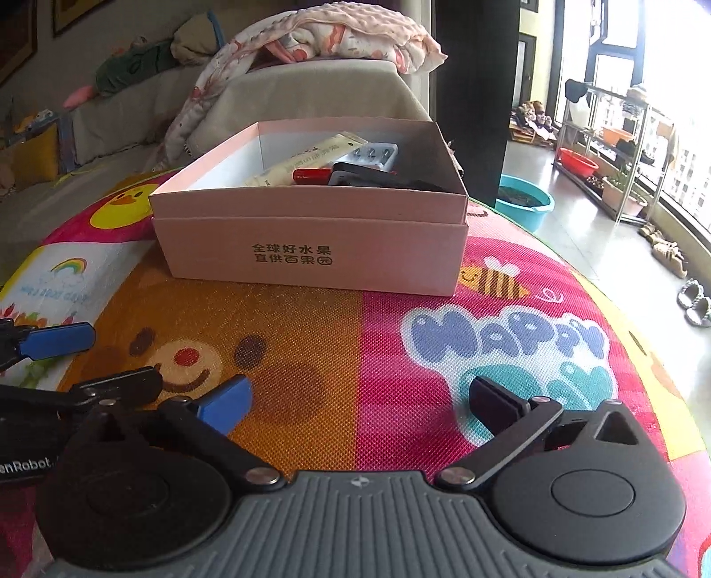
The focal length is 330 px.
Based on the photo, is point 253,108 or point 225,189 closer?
point 225,189

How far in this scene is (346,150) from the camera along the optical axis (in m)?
0.271

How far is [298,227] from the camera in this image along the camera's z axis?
178mm

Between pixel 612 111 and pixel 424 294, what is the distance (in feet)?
8.629

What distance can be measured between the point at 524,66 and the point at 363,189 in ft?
12.074

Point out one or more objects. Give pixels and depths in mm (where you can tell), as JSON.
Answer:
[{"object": "colourful play mat", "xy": [400, 311], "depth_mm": 193}, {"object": "pink cardboard box", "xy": [310, 248], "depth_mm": 186}, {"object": "white battery charger", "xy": [373, 153], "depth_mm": 291}, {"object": "teal basin", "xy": [525, 202]}, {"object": "cream tube", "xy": [307, 162], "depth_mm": 265}, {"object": "beige cover", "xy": [310, 89], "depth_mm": 379}]

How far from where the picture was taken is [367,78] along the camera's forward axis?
365 mm

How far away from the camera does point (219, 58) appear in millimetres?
427

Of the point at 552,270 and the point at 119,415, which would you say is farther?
the point at 552,270

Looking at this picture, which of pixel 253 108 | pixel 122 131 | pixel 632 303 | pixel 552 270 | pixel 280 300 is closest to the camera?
pixel 280 300

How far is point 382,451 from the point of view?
13.0 centimetres

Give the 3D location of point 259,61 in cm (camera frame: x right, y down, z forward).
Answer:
(-15.7, -37.4, 40.3)

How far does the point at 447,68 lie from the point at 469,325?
84.6 centimetres

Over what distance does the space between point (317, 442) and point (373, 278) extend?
100 millimetres

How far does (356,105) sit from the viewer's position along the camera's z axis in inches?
15.30

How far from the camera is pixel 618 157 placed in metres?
1.559

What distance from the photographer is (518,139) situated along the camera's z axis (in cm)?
256.1

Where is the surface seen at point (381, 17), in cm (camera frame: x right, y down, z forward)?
(3.3, -43.2, 36.7)
